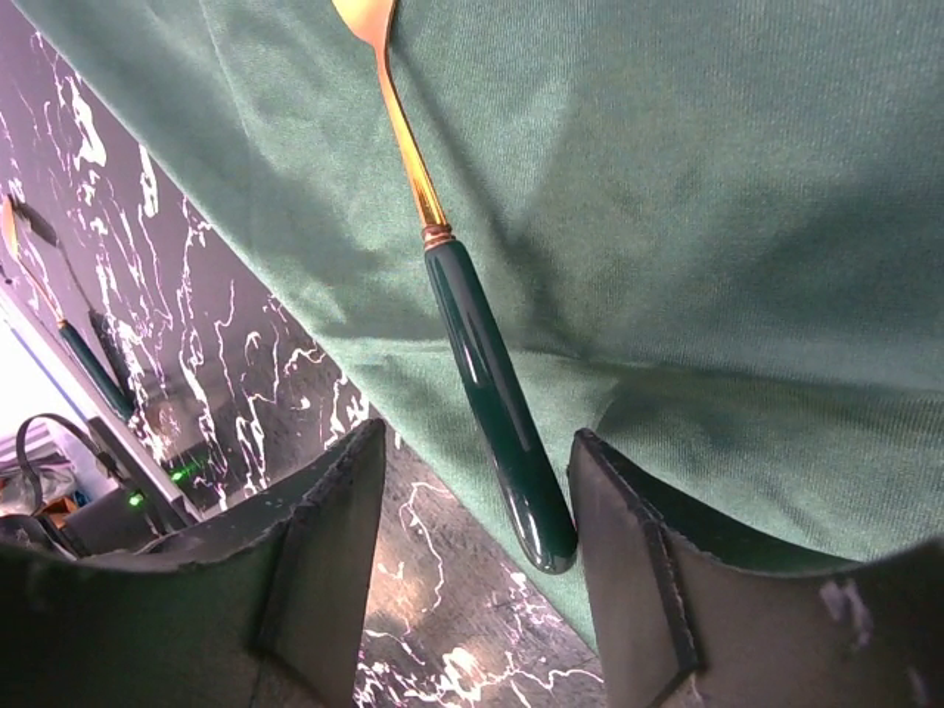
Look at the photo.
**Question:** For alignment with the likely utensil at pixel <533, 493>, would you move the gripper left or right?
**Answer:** Right, I think.

